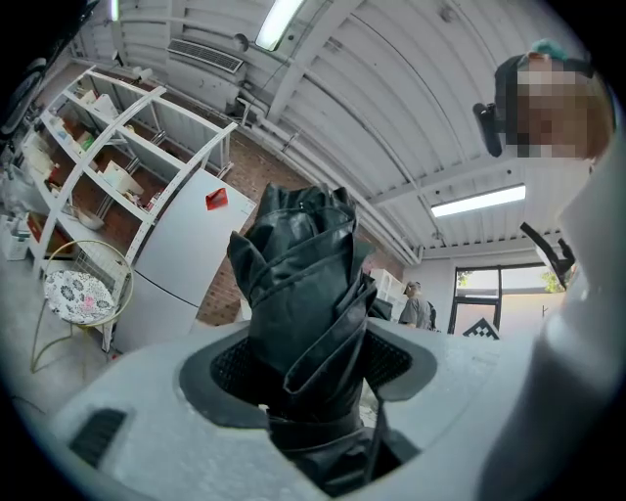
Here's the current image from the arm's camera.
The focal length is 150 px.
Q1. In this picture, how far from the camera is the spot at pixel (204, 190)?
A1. 843 millimeters

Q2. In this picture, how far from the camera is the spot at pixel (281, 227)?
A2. 95 millimeters

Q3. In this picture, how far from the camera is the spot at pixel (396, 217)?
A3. 2466 millimeters

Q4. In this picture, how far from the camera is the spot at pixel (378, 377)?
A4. 76 millimeters

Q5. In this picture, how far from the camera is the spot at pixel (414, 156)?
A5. 1390 millimeters

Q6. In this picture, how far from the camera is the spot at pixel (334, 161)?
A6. 1948 millimeters

